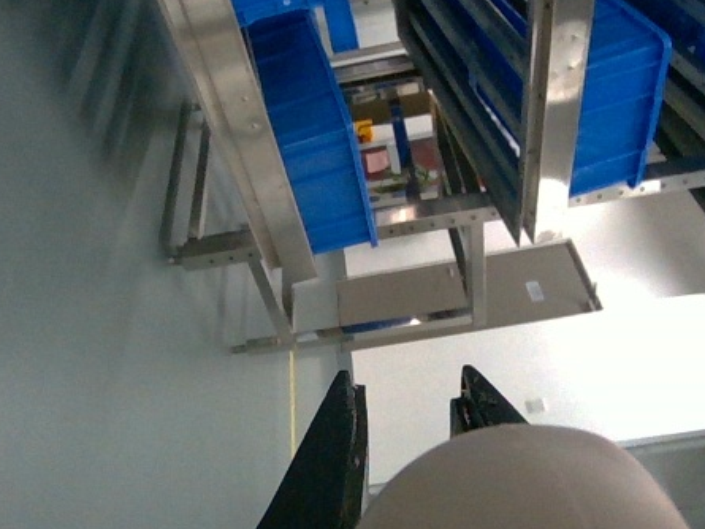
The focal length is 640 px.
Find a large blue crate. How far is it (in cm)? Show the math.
Location: (314, 129)
Opposite edges: (277, 143), (350, 122)
Apparent size = √((350 − 277)² + (143 − 122)²) = 76 px
Physical size ≈ 14.1 cm
Depth = focal length × physical size ÷ apparent size = 640 × 14.1 ÷ 76 = 118.7 cm
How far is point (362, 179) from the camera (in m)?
1.242
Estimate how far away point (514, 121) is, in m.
1.292
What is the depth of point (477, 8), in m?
1.349
